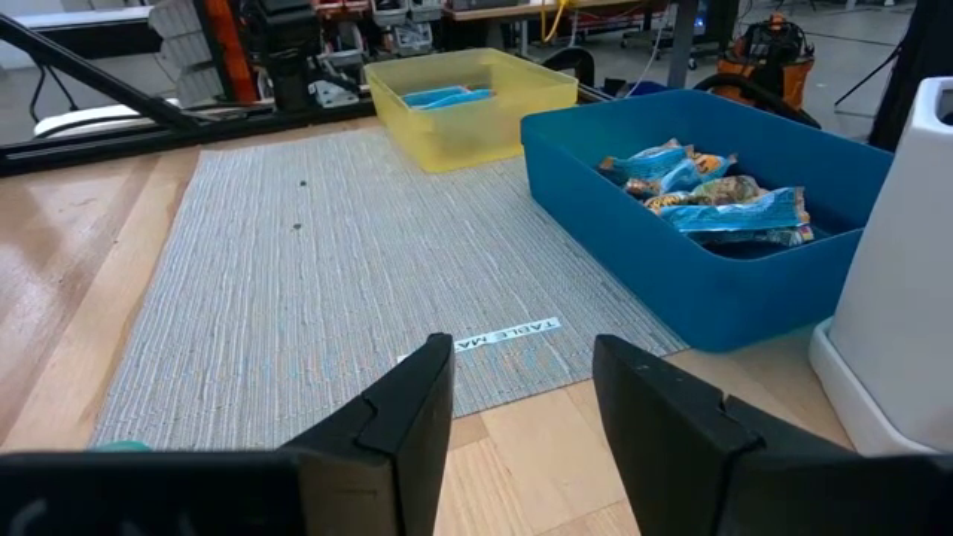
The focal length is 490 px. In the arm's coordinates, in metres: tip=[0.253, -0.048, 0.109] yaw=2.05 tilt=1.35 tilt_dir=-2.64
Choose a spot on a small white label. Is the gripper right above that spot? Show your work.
Small white label: pixel (507, 335)
Spot straight below the gripper: below the image
Error right in the image ≈ -0.003 m
Error up in the image ≈ 0.139 m
Image right, in the arm's axes = (cos(yaw), sin(yaw)) = (cos(2.05), sin(2.05)) = (-0.461, 0.887)
Image up, in the arm's axes = (-sin(yaw), cos(yaw)) = (-0.887, -0.461)
Move = error right * image right + error up * image up = -0.003 * (-0.461, 0.887) + 0.139 * (-0.887, -0.461) = (-0.122, -0.067) m
Target = tip + move = (0.253, -0.048) + (-0.122, -0.067) = (0.131, -0.115) m
Length of the move = sqrt((-0.122)^2 + (-0.067)^2) = 0.139 m
Lined up (within 0.02 m)? 0.139 >= 0.02, so no
